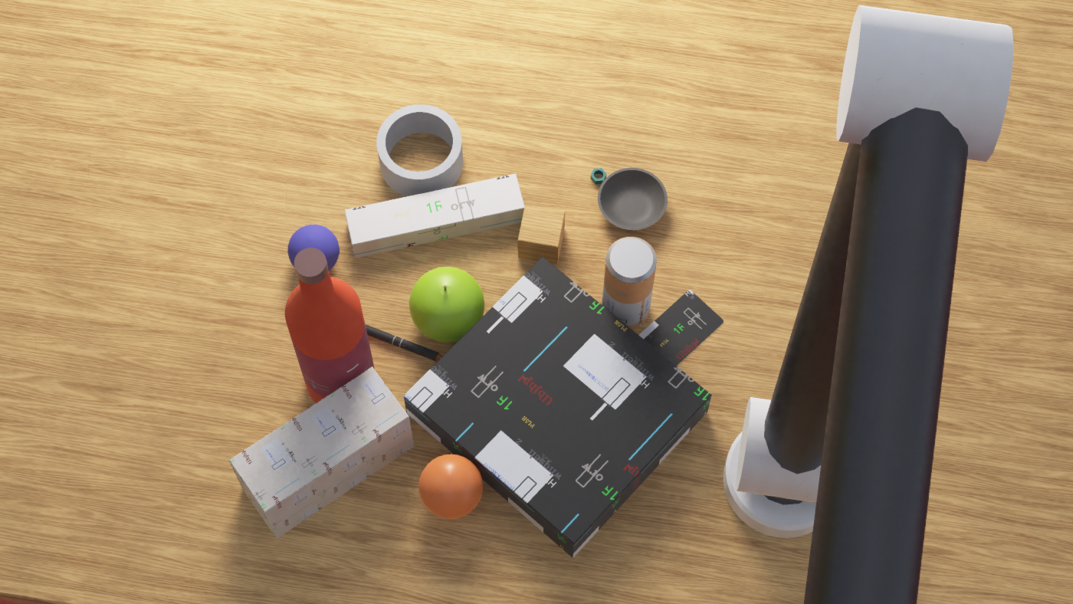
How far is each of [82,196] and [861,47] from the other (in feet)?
3.650

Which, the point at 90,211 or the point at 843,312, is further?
the point at 90,211

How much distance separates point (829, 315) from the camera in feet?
5.000

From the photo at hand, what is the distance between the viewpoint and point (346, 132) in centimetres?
210.5

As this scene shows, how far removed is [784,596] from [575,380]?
31.1cm

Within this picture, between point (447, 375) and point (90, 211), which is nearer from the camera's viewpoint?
point (447, 375)

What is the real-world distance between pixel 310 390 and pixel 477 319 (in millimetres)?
193

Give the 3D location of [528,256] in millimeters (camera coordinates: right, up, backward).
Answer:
(-9, 51, -2033)

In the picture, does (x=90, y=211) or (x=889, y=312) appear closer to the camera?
(x=889, y=312)

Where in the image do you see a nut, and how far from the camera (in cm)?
(598, 172), 208.0 cm

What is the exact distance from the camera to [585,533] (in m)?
1.866

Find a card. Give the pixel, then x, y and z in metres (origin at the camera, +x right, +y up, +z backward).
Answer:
(682, 327), at (0.160, -0.028, -2.007)

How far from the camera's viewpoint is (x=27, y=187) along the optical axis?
6.808 feet

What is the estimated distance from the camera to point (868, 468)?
1.195 m

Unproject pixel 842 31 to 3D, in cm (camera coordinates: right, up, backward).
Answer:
(36.2, 32.0, -216.1)

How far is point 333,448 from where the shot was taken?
6.074 ft

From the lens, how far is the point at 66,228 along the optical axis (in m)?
2.055

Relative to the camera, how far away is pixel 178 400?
1.972 metres

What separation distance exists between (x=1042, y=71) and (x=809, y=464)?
0.644 meters
